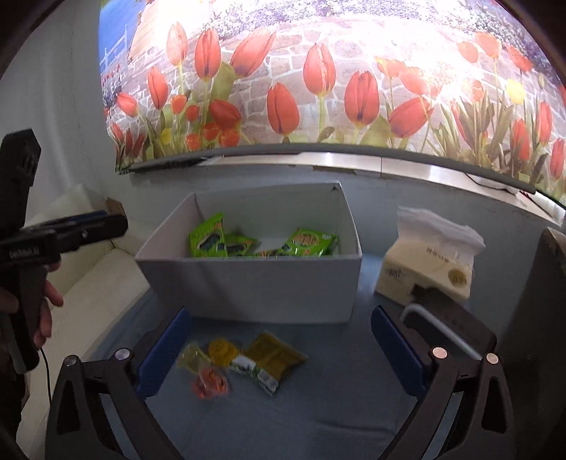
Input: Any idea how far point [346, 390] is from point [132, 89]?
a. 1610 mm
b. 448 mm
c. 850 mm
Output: c
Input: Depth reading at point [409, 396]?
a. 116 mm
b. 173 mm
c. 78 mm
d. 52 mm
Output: b
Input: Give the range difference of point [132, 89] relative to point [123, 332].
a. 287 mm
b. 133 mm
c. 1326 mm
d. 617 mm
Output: b
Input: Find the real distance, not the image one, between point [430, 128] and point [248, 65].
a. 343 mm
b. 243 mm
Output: a
